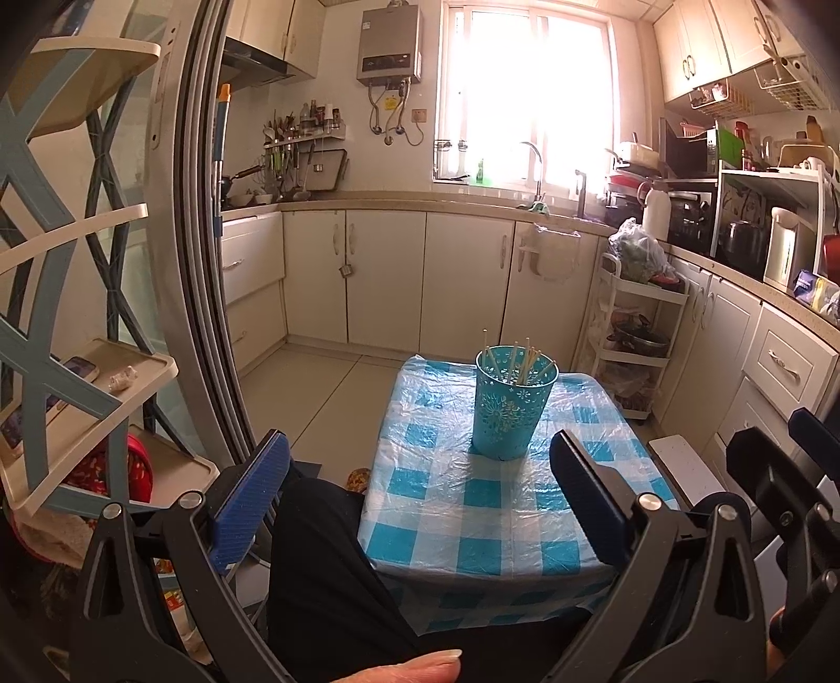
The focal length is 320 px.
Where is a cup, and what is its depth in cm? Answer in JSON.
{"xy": [513, 407], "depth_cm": 44.4}
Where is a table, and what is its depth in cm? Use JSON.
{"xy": [489, 505], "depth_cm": 41.5}
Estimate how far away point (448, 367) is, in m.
0.763
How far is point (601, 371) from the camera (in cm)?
117.6
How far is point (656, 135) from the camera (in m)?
1.167
